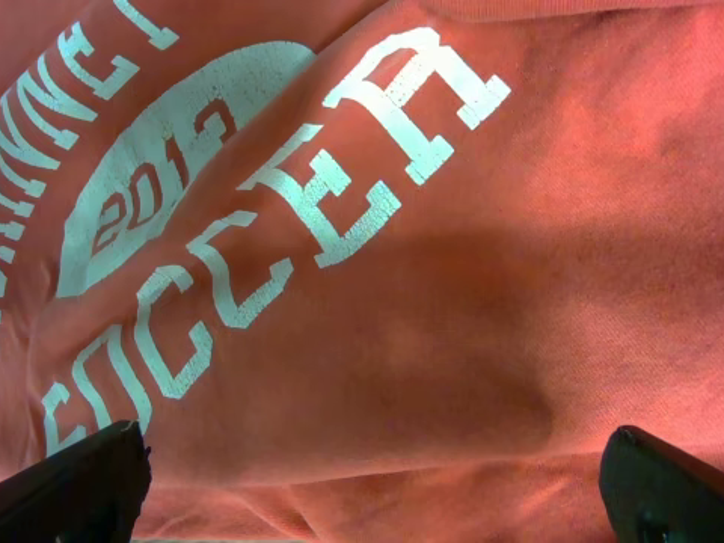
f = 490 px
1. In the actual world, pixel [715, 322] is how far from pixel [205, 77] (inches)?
About 6.9 inches.
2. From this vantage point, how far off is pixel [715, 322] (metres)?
About 0.122 metres.
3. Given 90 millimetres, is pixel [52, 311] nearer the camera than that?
No.
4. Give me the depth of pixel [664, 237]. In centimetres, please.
About 12.5 centimetres.
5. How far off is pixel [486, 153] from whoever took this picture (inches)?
About 5.4 inches.
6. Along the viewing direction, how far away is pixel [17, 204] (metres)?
About 0.207 metres.
